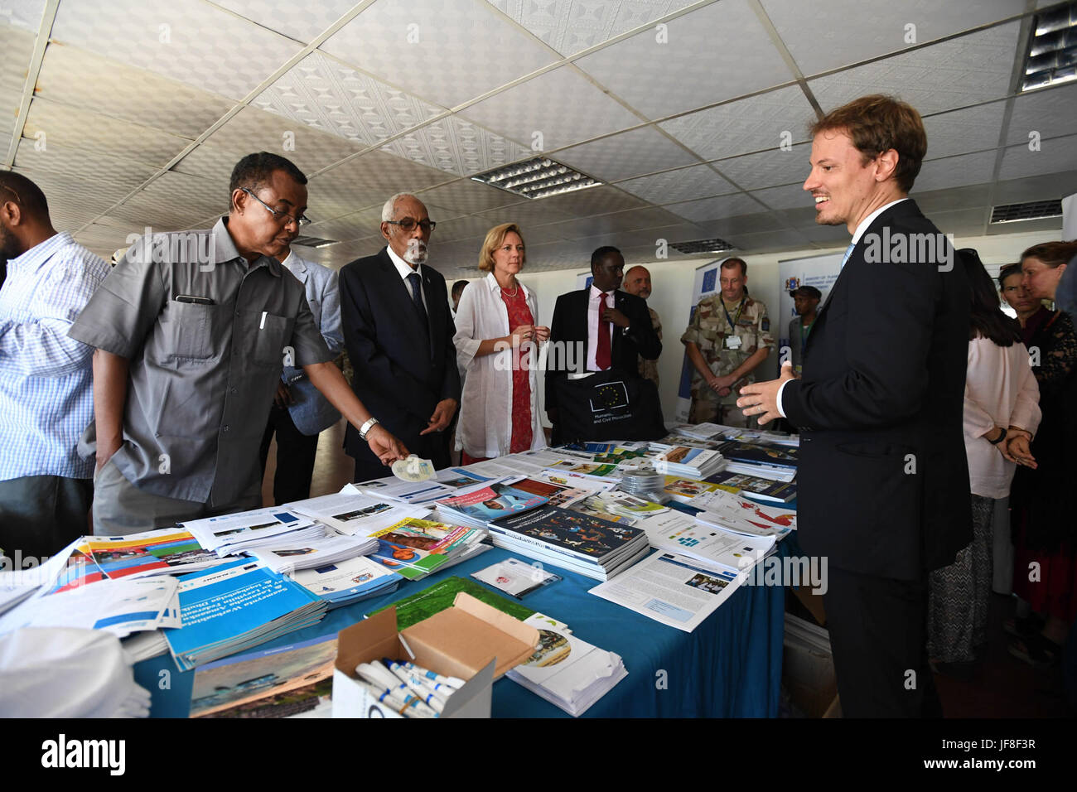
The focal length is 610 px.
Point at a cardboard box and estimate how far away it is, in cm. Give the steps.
Pixel: (434, 649)
Endpoints: (333, 673), (538, 637)
Apparent size = √((538 − 333)² + (673 − 637)²) = 208 px
Physical size ≈ 30.0 cm
Distance from the camera = focal length × physical size / apparent size = 610 × 30.0 / 208 = 88.0 cm
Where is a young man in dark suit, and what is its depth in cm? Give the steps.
Pixel: (880, 407)
Endpoints: (876, 96), (884, 712)
Apparent size = √((884 − 876)² + (712 − 96)²) = 616 px
Physical size ≈ 129.9 cm
Distance from the camera = focal length × physical size / apparent size = 610 × 129.9 / 616 = 128.6 cm
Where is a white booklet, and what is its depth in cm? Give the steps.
Pixel: (671, 590)
Endpoints: (591, 590), (736, 590)
Apparent size = 736 − 591 = 145 px
Physical size ≈ 30.5 cm
Distance from the camera = focal length × physical size / apparent size = 610 × 30.5 / 145 = 128.3 cm
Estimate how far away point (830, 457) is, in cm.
132.1
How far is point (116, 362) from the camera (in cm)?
156.0
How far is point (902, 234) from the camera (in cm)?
124.6
